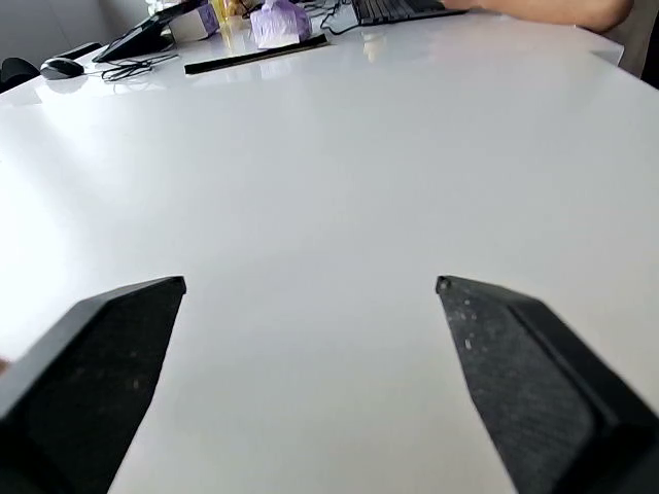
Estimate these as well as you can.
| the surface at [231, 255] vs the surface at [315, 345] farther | The surface at [231, 255]. |
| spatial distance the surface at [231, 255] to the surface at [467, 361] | 16.7 cm. |
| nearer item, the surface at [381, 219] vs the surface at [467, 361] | The surface at [467, 361]. |
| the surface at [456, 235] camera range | 20.1 cm. |
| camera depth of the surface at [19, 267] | 22.9 cm. |
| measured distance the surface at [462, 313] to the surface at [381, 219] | 14.3 cm. |
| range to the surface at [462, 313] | 8.4 cm. |
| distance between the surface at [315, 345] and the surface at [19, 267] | 23.5 cm. |
